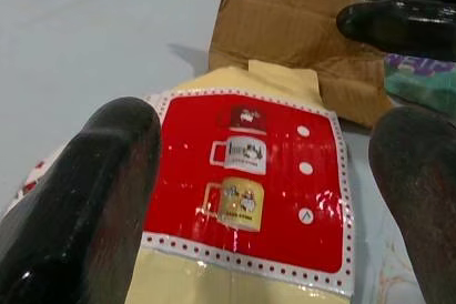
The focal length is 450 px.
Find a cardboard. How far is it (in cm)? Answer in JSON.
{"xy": [273, 19], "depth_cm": 26.4}
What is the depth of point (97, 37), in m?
0.283
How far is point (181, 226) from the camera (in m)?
0.149
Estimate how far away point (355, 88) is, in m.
0.263
